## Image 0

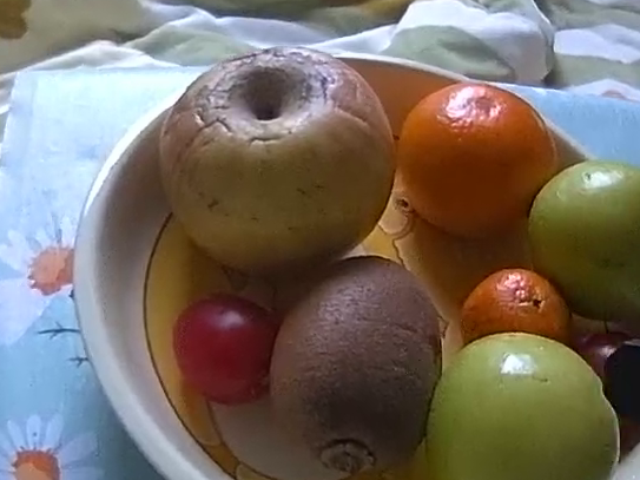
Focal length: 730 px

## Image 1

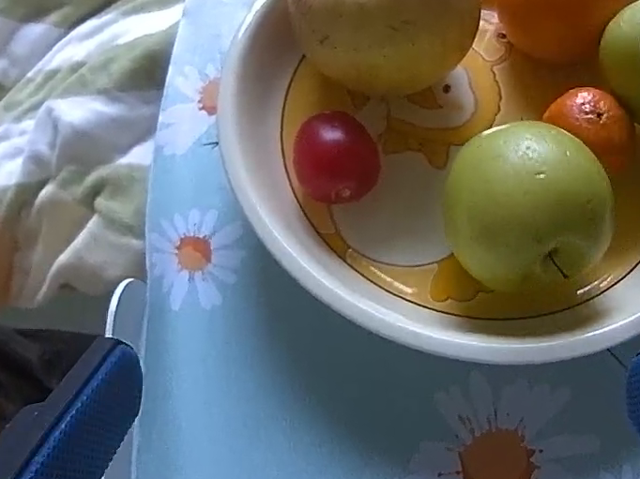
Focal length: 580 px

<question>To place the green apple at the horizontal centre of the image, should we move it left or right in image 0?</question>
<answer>Left</answer>
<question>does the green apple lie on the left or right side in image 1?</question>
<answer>Right</answer>
